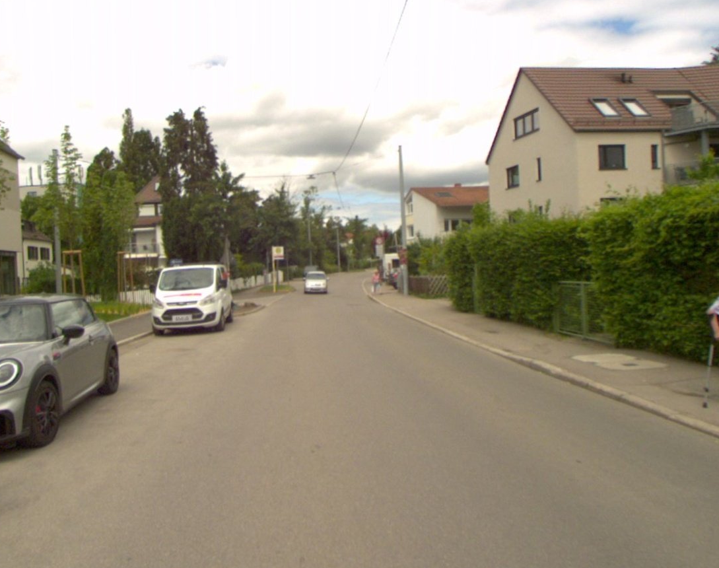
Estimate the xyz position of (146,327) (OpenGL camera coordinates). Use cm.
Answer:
(-692, -142, -1855)

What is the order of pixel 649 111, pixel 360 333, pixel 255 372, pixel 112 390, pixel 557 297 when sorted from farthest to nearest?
pixel 649 111 → pixel 360 333 → pixel 557 297 → pixel 255 372 → pixel 112 390

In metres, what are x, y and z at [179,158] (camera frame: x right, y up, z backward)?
(-13.58, 9.24, -42.98)

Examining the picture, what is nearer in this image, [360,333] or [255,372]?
[255,372]

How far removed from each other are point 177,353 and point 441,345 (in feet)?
19.6

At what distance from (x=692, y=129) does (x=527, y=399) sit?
99.1 feet

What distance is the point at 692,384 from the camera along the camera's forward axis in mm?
8525

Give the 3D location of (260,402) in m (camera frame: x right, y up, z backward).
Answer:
(-1.34, -1.55, -7.77)

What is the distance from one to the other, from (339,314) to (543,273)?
34.0ft

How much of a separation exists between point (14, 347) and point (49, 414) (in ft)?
6.55

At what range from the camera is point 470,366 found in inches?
442

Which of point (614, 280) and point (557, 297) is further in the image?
point (557, 297)

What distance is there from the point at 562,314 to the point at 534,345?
3.83 feet

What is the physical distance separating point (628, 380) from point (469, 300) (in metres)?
11.6

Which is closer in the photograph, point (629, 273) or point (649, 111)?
point (629, 273)

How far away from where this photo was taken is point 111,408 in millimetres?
7482

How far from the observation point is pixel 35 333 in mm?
6361

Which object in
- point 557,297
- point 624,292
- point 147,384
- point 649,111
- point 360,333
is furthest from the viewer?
point 649,111

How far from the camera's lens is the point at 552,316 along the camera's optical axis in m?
14.3

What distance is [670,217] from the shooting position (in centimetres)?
926

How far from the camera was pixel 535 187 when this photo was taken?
3653 centimetres

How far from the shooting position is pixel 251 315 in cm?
2272

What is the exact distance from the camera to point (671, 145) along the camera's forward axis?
3391cm
